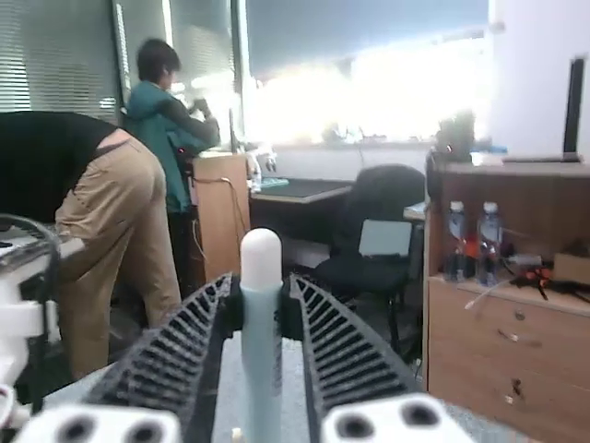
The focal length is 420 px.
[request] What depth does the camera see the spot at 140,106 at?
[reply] 5.5 ft
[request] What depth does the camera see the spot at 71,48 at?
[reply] 7.5 ft
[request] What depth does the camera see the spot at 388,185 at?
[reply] 5.6 ft
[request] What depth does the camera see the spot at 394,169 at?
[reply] 5.6 ft
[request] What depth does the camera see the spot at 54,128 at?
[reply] 3.9 ft
